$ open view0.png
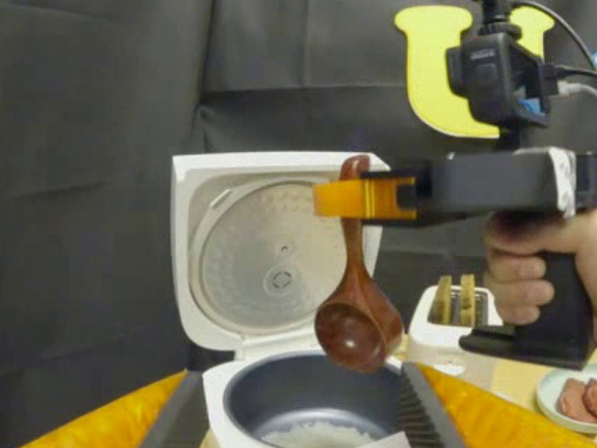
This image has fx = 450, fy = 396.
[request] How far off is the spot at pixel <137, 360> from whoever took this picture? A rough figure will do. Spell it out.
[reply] Nine hundred eighty-four millimetres.
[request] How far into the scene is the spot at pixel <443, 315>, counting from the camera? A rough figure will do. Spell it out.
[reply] Six hundred thirty-nine millimetres.
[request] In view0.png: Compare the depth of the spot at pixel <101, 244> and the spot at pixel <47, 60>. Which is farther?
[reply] The spot at pixel <101, 244>.
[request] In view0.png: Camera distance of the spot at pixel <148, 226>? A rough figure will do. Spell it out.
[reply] Nine hundred ninety-five millimetres.
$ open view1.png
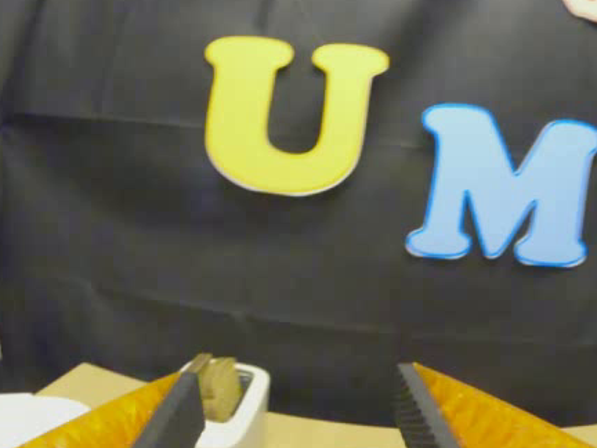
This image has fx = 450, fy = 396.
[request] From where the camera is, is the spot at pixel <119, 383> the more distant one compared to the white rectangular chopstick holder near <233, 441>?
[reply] Yep.
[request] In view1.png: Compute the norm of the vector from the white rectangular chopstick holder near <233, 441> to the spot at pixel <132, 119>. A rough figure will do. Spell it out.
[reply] Seven hundred thirty-two millimetres.
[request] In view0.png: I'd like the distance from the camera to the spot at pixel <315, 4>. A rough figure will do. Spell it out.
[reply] Nine hundred eighty-six millimetres.
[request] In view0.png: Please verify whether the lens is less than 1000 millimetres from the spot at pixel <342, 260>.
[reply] Yep.
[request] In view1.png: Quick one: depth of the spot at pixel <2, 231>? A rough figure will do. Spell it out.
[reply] Nine hundred twenty-one millimetres.
